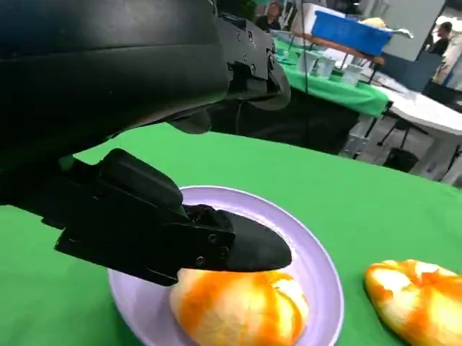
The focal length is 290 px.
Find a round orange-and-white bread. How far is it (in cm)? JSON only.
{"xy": [221, 308], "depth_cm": 18.3}
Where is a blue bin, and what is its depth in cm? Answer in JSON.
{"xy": [345, 32], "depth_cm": 87.3}
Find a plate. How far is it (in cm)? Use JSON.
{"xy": [141, 300], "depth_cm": 20.3}
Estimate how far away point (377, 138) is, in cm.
280.1
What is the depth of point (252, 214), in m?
0.323
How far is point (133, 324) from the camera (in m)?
0.170
